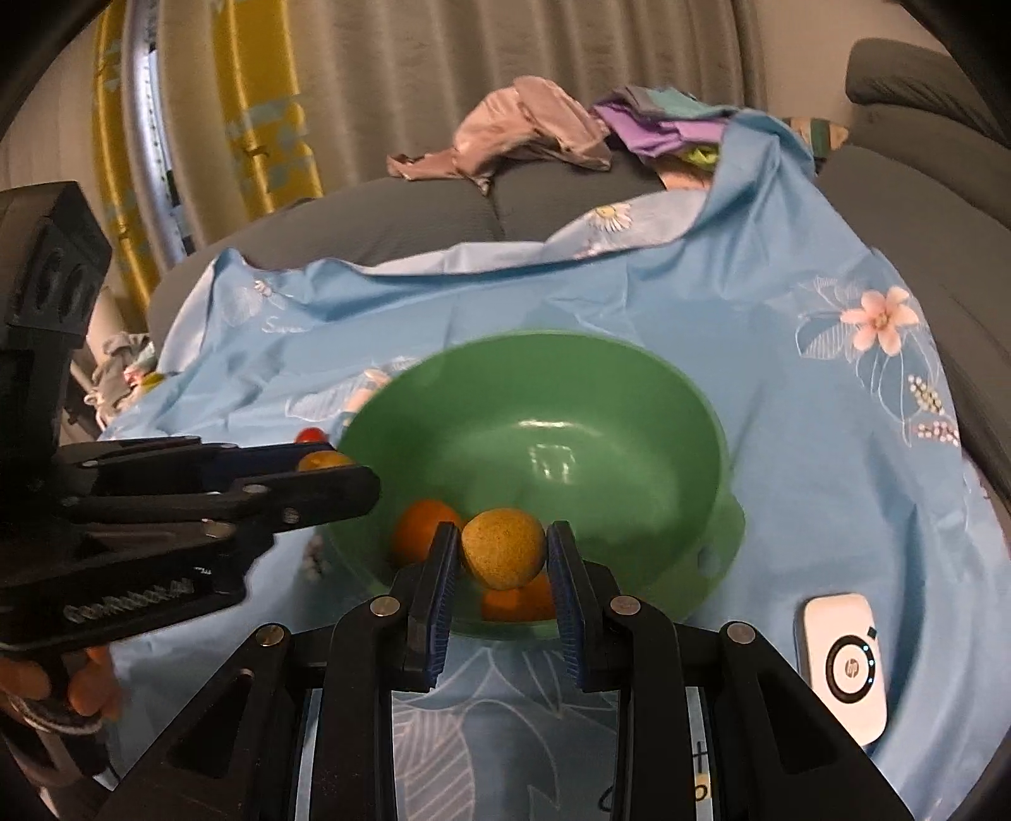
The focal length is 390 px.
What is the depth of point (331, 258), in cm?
50.4
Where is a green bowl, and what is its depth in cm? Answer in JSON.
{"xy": [587, 431], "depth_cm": 27.3}
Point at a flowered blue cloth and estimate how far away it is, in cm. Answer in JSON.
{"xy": [805, 340], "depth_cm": 35.7}
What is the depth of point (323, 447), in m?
0.151
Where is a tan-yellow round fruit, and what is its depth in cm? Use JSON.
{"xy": [503, 542], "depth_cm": 10.8}
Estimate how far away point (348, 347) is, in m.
0.471
